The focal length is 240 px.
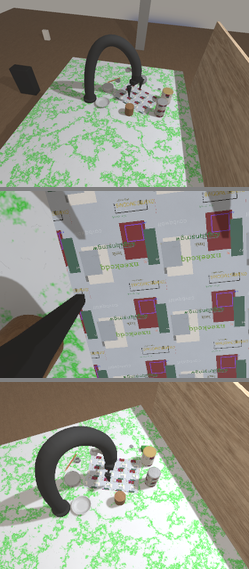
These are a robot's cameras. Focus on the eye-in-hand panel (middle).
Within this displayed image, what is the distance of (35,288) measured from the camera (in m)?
0.235

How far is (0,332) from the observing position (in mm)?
234

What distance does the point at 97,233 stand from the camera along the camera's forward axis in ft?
0.657

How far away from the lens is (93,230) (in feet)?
0.656

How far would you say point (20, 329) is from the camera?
0.230m

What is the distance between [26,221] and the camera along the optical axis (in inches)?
8.20

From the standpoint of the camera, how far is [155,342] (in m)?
0.238

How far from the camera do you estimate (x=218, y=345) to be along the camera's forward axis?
0.744 ft

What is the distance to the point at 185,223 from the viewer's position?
0.597 feet
